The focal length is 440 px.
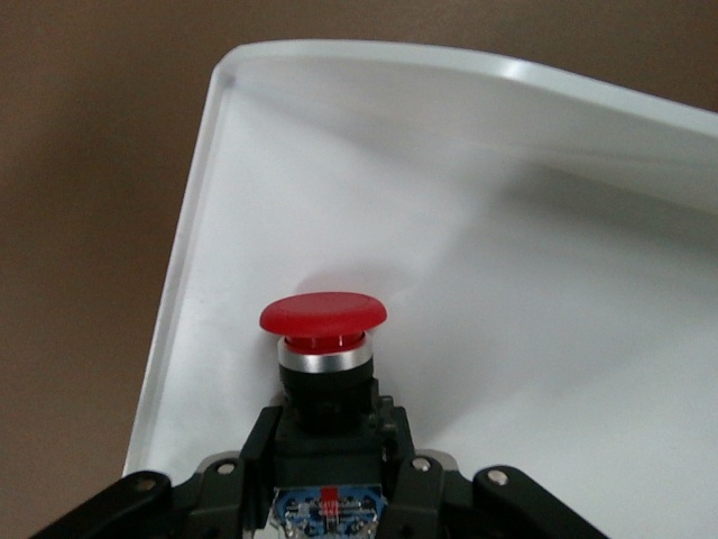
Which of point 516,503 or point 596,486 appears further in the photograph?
point 596,486

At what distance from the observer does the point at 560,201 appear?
0.543ft

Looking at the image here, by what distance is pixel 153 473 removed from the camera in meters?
0.112

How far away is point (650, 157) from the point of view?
133mm

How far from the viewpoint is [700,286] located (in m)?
0.166

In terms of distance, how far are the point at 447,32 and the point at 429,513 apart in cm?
29.1

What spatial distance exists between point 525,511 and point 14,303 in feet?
1.148

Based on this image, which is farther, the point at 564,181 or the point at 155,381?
the point at 155,381

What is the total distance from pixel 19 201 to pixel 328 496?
30.1 cm

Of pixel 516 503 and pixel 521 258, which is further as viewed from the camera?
pixel 521 258

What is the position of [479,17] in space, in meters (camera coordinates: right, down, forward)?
(0.079, -0.169, 0.287)

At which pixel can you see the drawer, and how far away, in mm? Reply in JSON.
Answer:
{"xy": [539, 282], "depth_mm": 169}

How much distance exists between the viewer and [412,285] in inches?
6.81

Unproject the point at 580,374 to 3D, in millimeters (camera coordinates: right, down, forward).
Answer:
(86, 41, 170)

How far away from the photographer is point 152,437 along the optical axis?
0.186 meters

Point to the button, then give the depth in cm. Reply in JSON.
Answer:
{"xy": [323, 320], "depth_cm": 13.3}

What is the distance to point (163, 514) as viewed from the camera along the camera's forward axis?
0.105m

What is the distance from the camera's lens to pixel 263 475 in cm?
12.6

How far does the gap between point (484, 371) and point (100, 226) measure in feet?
0.872
